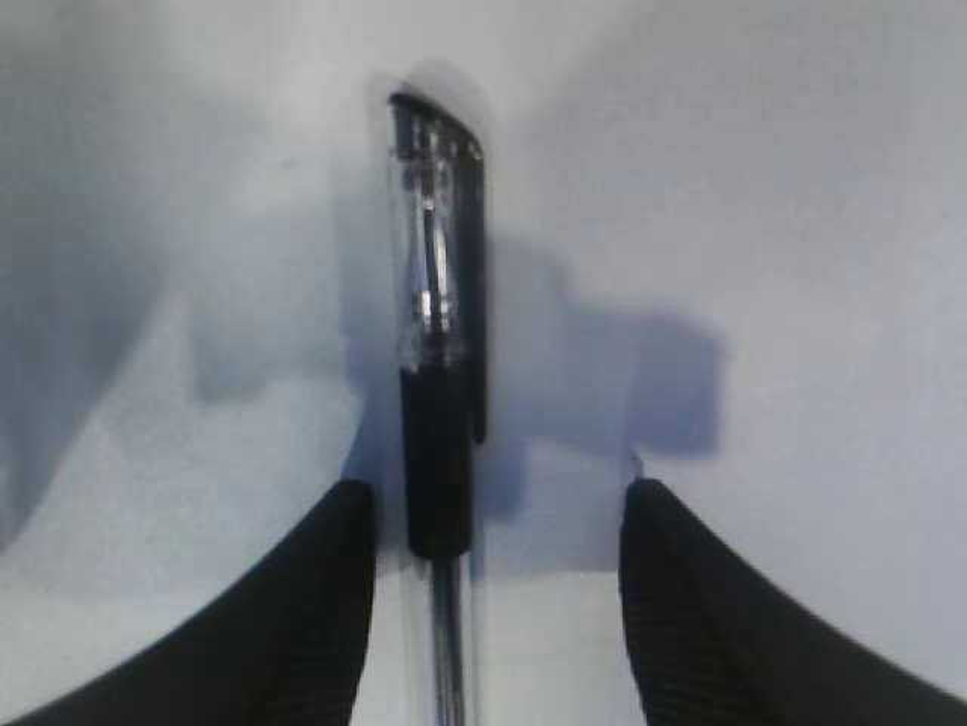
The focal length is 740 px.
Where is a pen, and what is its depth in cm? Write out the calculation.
Position in the image: (438, 158)
Edge pixels: (402, 410), (485, 407)
Apparent size = sqrt((485 - 402)^2 + (410 - 407)^2) = 83 px
True size: about 1.2 cm
Depth = focal length * true size / apparent size = 740 * 1.2 / 83 = 10.7 cm
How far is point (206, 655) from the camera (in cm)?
7.2
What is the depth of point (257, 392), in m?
0.110
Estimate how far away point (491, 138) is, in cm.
10.2
